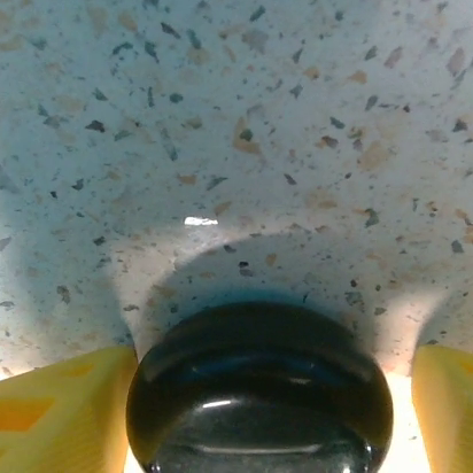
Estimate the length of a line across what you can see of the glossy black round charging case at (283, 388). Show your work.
Physical span ≈ 4.5 cm
Edges: (131, 388), (387, 388)
Span in the image = 387 - 131 = 256 px
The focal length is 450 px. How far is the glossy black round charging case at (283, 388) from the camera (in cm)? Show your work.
Distance = focal length · physical span / span in the image = 450 · 4.5 / 256 = 7.9 cm
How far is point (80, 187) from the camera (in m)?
0.074
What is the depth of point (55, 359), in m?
0.094
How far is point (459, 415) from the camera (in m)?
0.072
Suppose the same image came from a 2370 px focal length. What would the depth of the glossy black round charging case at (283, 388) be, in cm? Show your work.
Distance = focal length · physical span / span in the image = 2370 · 4.5 / 256 = 41.7 cm
